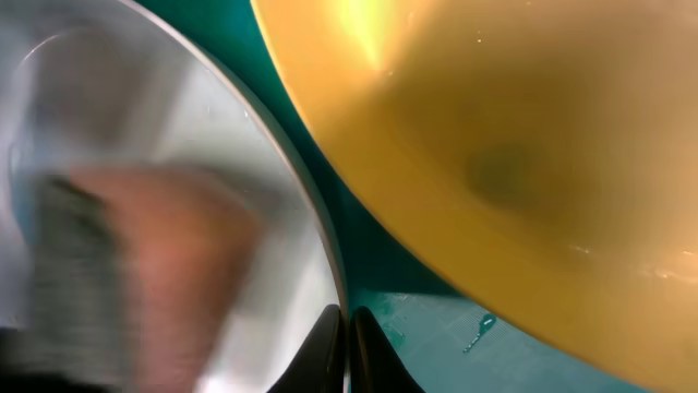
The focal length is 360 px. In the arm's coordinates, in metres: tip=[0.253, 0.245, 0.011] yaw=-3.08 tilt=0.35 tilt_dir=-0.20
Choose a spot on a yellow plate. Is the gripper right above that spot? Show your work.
Yellow plate: at (513, 142)
Where the gripper would land: (362, 292)
Gap right in the image ≈ 0.035 m
Gap up in the image ≈ 0.049 m
Image right, in the arm's axes = (cos(yaw), sin(yaw)) = (cos(-3.08), sin(-3.08)) = (-0.998, -0.062)
Image up, in the arm's axes = (-sin(yaw), cos(yaw)) = (0.062, -0.998)
Move = gap right × image right + gap up × image up = 0.035 × (-0.998, -0.062) + 0.049 × (0.062, -0.998) = (-0.032, -0.051) m
Target = tip + move = (0.253, 0.245) + (-0.032, -0.051) = (0.221, 0.194) m
Length of the move = √((-0.032)² + (-0.051)²) = 0.060 m
Lined up (within 0.02 m)? 0.060 ≥ 0.02, so no
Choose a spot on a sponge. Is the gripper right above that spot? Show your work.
Sponge: at (116, 273)
Where the gripper would land: (362, 292)
Gap right in the image ≈ -0.095 m
Gap up in the image ≈ -0.009 m (measured in the arm's xy plane; from this camera angle, the point appears above the landing spot)
Image right, in the arm's axes = (cos(yaw), sin(yaw)) = (cos(-3.08), sin(-3.08)) = (-0.998, -0.062)
Image up, in the arm's axes = (-sin(yaw), cos(yaw)) = (0.062, -0.998)
Move = gap right × image right + gap up × image up = -0.095 × (-0.998, -0.062) + (-0.009) × (0.062, -0.998) = (0.094, 0.015) m
Target = tip + move = (0.253, 0.245) + (0.094, 0.015) = (0.347, 0.260) m
Length of the move = √(0.094² + 0.015²) = 0.095 m
Lined up (within 0.02 m)? 0.095 ≥ 0.02, so no
